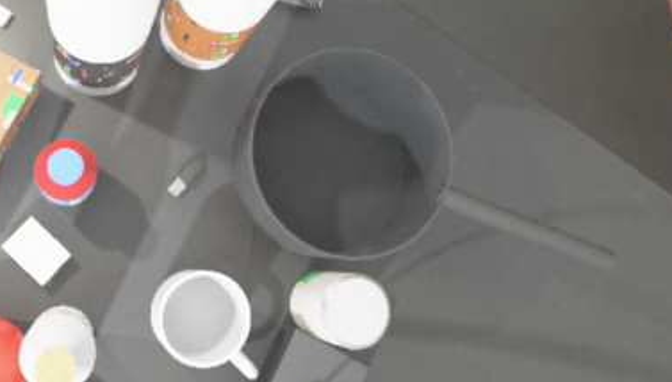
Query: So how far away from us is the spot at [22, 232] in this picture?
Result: 0.792 m
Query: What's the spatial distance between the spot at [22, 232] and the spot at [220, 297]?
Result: 0.206 m
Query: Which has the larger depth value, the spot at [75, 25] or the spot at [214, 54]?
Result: The spot at [214, 54]
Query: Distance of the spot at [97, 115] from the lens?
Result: 0.842 m
